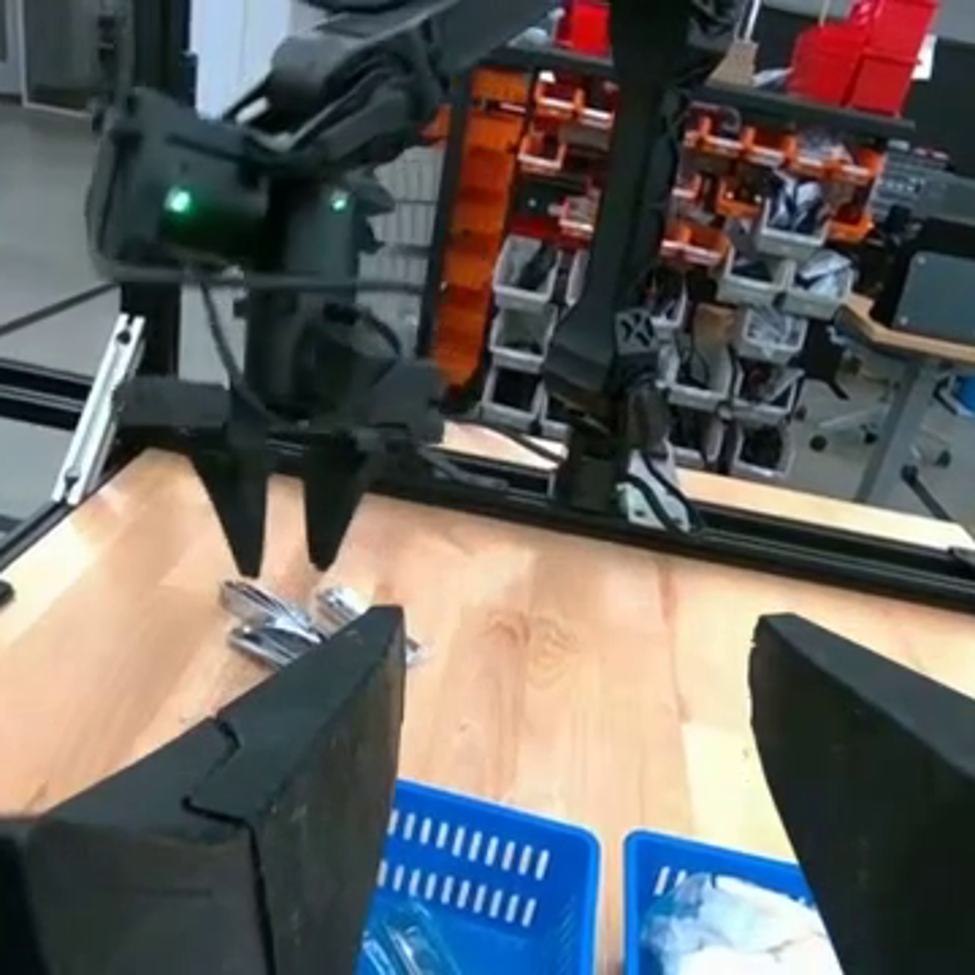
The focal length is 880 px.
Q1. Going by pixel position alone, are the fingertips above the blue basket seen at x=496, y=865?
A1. yes

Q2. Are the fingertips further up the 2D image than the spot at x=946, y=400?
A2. no

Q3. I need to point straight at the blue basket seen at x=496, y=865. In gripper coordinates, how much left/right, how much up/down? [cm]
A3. left 0.7 and down 21.3

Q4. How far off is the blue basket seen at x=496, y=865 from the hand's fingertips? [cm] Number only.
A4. 28.1

